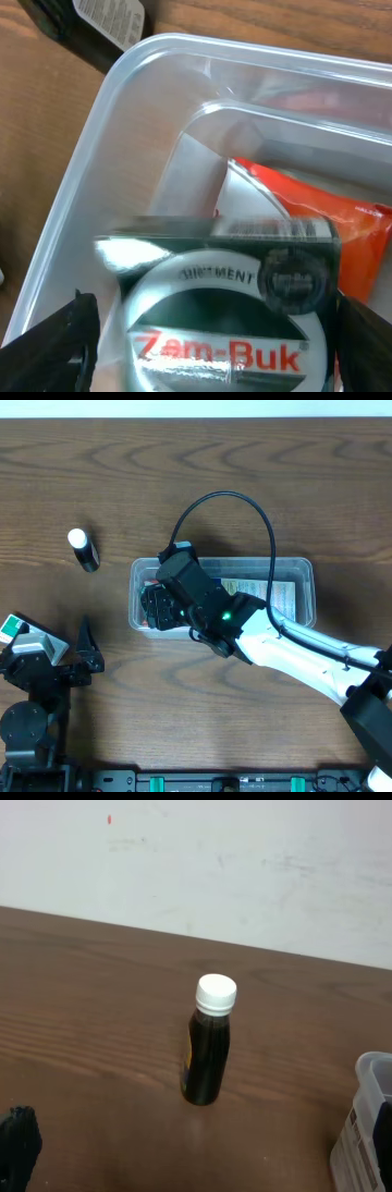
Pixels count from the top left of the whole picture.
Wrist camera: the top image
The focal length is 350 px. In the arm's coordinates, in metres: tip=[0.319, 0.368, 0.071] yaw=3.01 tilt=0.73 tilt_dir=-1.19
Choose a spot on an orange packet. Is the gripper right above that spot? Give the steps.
Orange packet: pixel (366, 242)
Spot straight below the gripper: (216, 324)
Offset right in the image ≈ 0.038 m
Offset up in the image ≈ 0.023 m
Image right, in the arm's axes = (cos(yaw), sin(yaw)) = (cos(3.01), sin(3.01)) = (-0.991, 0.131)
Image up, in the arm's axes = (-sin(yaw), cos(yaw)) = (-0.131, -0.991)
Move = offset right × image right + offset up × image up = 0.038 × (-0.991, 0.131) + 0.023 × (-0.131, -0.991) = (-0.041, -0.018) m
Goal = tip + move = (0.319, 0.368) + (-0.041, -0.018) = (0.278, 0.350) m
Length of the move = √((-0.041)² + (-0.018)²) = 0.045 m
Lined up (within 0.02 m)? 0.045 ≥ 0.02, so no
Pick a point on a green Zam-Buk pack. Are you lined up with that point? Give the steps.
Green Zam-Buk pack: pixel (225, 294)
Spot straight below the gripper: (216, 324)
Offset right in the image ≈ 0.007 m
Offset up in the image ≈ 0.009 m
Image right, in the arm's axes = (cos(yaw), sin(yaw)) = (cos(3.01), sin(3.01)) = (-0.991, 0.131)
Image up, in the arm's axes = (-sin(yaw), cos(yaw)) = (-0.131, -0.991)
Move = offset right × image right + offset up × image up = 0.007 × (-0.991, 0.131) + 0.009 × (-0.131, -0.991) = (-0.008, -0.008) m
Goal = tip + move = (0.319, 0.368) + (-0.008, -0.008) = (0.311, 0.360) m
Length of the move = √((-0.008)² + (-0.008)²) = 0.011 m
Lined up (within 0.02 m)? 0.011 < 0.02, so yes
